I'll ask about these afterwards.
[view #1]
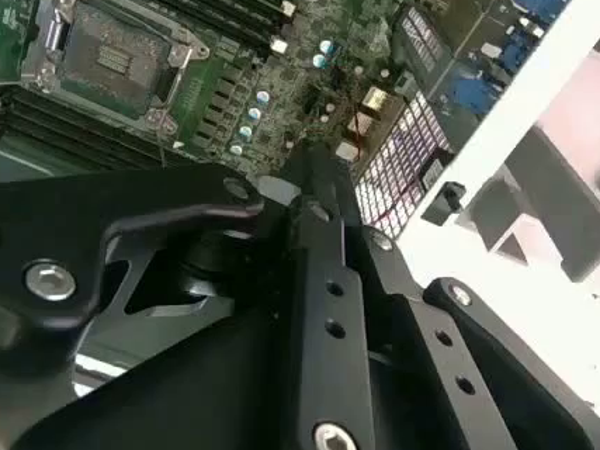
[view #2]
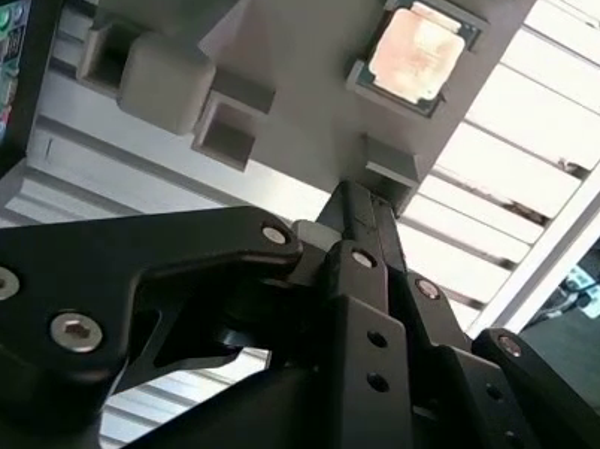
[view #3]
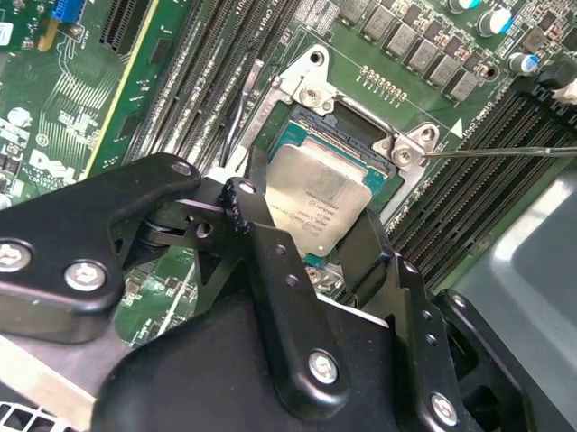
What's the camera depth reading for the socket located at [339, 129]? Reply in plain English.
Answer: From the viewpoint of this photo, the socket located at [339, 129] is 148 millimeters away.
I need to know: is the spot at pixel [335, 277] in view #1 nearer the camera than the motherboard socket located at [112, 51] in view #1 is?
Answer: yes
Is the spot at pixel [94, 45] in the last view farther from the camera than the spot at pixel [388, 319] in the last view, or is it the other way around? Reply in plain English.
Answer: In terms of distance to the camera, between the spot at pixel [94, 45] in the last view and the spot at pixel [388, 319] in the last view the larger belongs to the spot at pixel [94, 45] in the last view.
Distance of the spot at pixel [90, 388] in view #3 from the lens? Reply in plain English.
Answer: The z-distance from the camera to the spot at pixel [90, 388] in view #3 is 54 millimeters.
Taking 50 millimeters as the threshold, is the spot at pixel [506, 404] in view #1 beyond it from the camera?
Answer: yes
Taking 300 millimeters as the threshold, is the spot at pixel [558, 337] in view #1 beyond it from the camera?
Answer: yes
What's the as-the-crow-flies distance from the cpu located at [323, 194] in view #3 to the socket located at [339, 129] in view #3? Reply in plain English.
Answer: Measured in 3D, the distance from the cpu located at [323, 194] in view #3 to the socket located at [339, 129] in view #3 is 29 millimeters.
